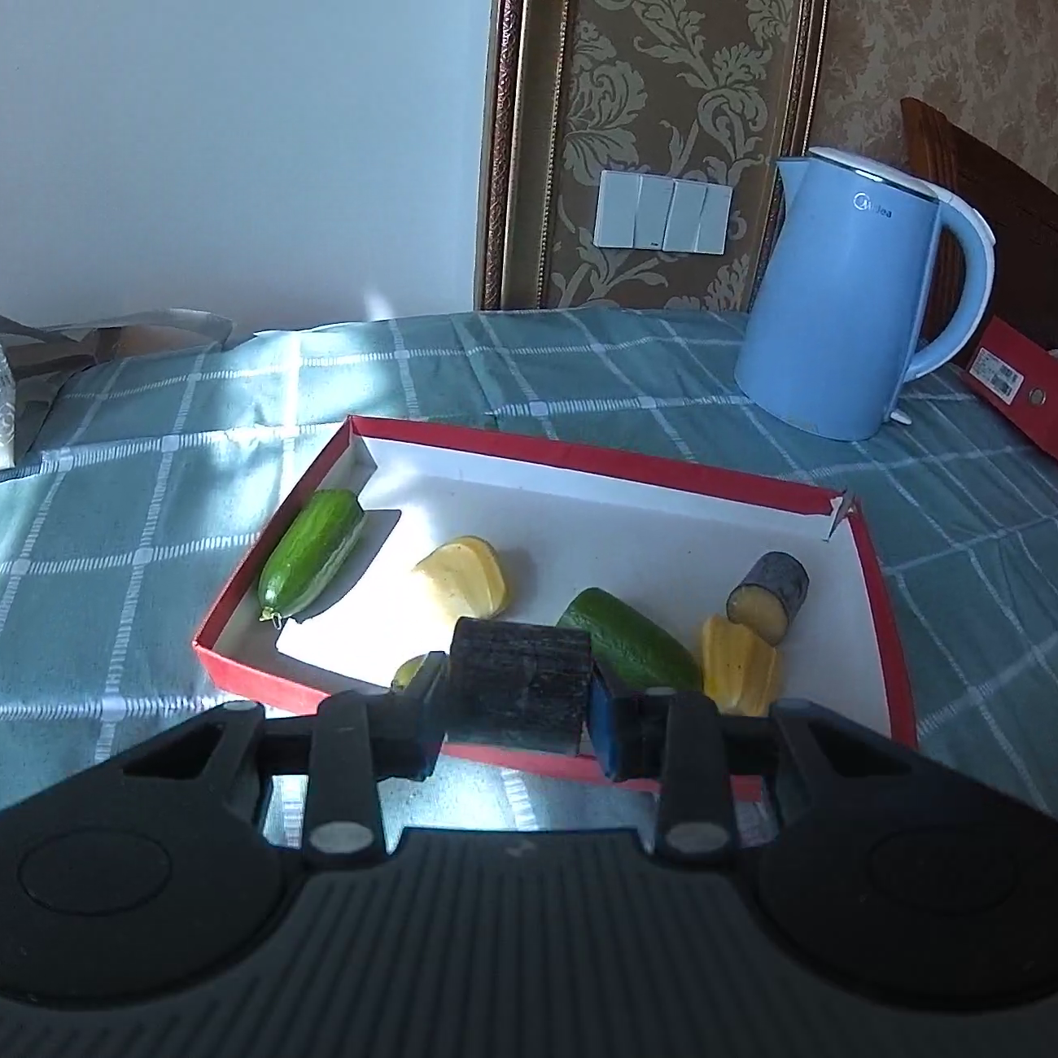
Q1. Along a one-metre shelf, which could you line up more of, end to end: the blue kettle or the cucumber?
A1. the cucumber

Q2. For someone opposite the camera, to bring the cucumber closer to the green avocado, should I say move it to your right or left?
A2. left

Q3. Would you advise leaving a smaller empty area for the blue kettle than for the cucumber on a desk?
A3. no

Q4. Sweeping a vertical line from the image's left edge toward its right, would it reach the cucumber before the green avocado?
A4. yes

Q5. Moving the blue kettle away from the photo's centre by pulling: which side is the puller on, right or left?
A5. right

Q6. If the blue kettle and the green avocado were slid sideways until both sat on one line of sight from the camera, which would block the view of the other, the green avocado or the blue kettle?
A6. the green avocado

